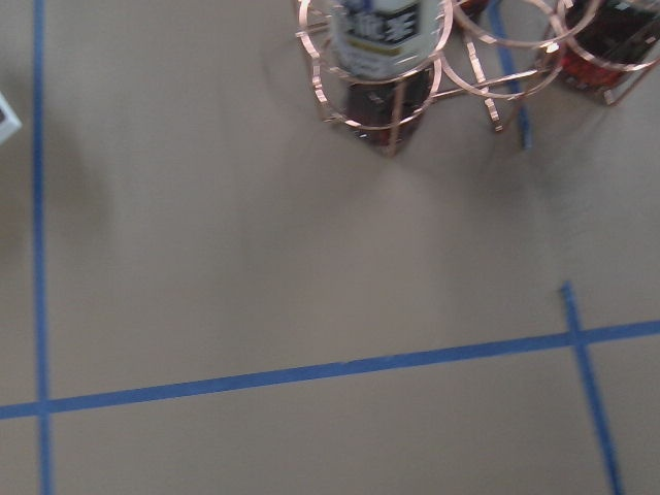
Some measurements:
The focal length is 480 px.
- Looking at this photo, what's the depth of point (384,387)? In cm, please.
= 34.3
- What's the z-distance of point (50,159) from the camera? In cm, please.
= 40.5
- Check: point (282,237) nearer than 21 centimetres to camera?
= no
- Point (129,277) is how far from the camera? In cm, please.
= 37.7
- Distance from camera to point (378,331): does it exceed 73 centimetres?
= no
